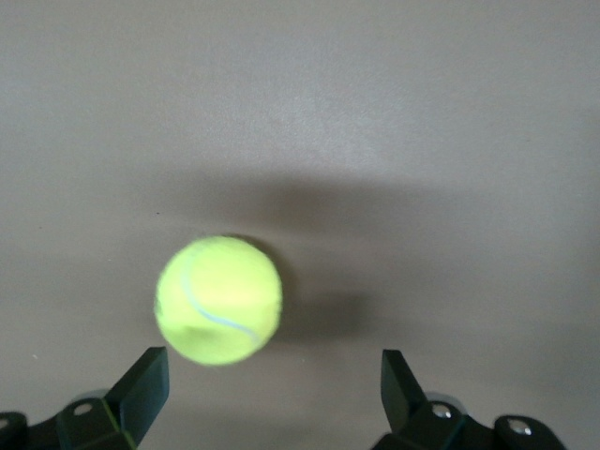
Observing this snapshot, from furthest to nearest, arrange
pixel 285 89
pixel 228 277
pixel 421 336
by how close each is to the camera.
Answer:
1. pixel 421 336
2. pixel 285 89
3. pixel 228 277

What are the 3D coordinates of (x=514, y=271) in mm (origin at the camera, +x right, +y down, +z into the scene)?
(132, 28, 225)

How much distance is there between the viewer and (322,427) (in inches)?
9.74

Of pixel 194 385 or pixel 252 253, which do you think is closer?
pixel 252 253

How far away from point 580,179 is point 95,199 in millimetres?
297

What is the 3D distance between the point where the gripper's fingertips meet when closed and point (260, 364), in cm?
8.5

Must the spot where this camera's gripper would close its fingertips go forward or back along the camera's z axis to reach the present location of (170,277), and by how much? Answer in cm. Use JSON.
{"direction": "forward", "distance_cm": 2.5}

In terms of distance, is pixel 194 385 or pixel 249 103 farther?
pixel 194 385

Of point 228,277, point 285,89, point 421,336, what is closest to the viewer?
point 228,277

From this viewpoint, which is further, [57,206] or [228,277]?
[57,206]

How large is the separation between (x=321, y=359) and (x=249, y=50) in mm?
197

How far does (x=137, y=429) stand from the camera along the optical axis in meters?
0.120

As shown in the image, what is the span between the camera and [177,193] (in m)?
0.224

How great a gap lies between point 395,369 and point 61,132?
0.229 meters

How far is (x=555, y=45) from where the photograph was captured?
0.203 meters

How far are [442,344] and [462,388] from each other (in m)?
0.035

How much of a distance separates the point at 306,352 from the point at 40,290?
18.0 centimetres

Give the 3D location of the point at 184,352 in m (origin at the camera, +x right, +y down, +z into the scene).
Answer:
(-0.061, 0.065, 0.187)

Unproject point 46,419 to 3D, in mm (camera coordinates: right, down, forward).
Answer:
(-181, 136, 254)

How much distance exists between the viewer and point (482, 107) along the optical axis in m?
0.209

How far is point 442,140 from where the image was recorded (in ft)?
0.700

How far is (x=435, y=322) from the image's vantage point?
0.762ft

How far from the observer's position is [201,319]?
0.180 meters

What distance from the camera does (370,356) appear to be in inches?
9.36

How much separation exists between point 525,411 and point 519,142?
0.177 meters

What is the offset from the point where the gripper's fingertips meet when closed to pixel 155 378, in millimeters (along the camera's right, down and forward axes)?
(-45, -2, -28)

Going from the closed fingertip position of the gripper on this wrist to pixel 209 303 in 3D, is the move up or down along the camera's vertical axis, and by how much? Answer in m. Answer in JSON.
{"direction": "up", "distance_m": 0.022}
